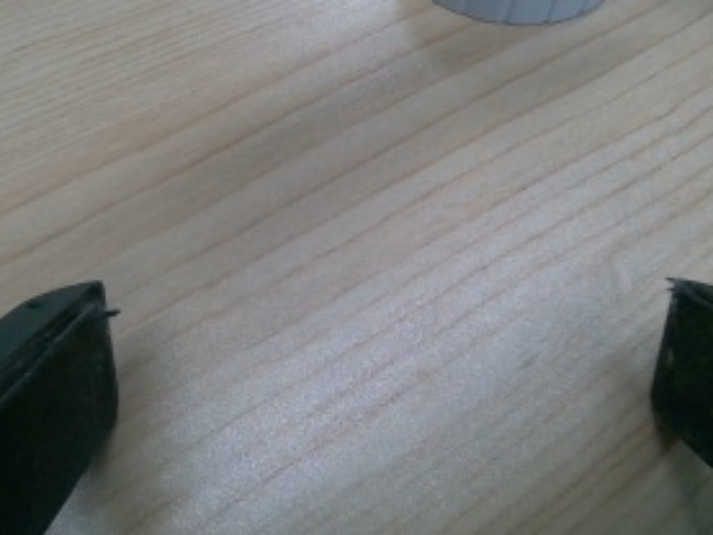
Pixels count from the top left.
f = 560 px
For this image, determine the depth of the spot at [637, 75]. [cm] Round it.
13 cm
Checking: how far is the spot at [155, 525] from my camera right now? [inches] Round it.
3 in
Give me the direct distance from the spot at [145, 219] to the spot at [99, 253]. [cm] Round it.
1 cm
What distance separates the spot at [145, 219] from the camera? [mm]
110 mm
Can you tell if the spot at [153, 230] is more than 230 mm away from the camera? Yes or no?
no
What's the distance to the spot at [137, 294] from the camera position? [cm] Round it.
10 cm
